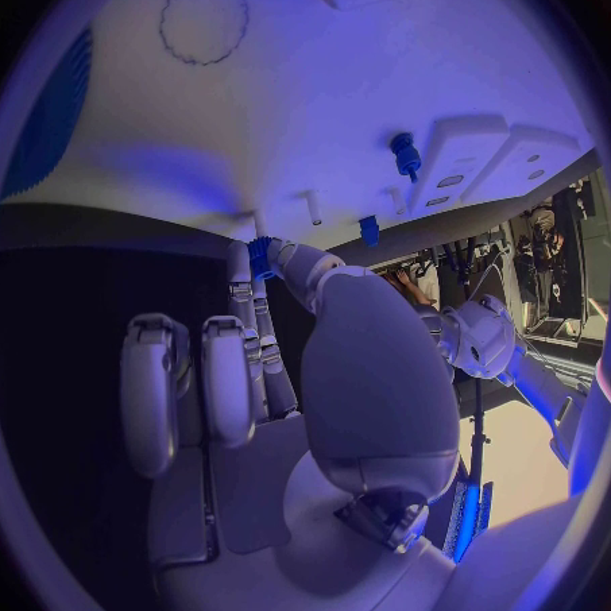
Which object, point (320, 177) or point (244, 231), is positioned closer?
point (320, 177)

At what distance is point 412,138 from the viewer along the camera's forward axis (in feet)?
0.270

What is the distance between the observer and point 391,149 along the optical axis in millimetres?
88

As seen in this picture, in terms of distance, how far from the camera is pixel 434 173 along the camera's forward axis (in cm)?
10.3

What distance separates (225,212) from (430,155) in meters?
0.145

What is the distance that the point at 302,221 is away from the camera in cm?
16.9

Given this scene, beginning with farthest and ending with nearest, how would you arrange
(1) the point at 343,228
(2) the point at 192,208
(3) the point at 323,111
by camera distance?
1. (1) the point at 343,228
2. (2) the point at 192,208
3. (3) the point at 323,111

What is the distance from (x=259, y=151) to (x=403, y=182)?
0.397 feet

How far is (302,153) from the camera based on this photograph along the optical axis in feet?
0.282

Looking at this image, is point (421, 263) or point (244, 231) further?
point (421, 263)

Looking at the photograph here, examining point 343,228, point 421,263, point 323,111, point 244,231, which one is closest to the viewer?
point 323,111

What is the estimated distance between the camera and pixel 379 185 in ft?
0.430

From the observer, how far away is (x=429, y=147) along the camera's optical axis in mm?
86

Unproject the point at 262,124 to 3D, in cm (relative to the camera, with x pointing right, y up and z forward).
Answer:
(-1.8, 6.3, 6.3)

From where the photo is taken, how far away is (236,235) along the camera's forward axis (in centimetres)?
15.4

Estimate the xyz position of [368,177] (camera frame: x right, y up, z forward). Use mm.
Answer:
(47, 76, 119)

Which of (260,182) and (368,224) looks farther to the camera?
(368,224)

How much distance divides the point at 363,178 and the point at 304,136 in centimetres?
6.2

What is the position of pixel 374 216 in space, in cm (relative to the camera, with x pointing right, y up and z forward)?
(7.7, 8.0, 18.7)

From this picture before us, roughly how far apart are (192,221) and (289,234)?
101mm

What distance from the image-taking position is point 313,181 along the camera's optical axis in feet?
0.372

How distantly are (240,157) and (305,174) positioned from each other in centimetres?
4.3

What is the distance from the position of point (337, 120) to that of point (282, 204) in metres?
0.071
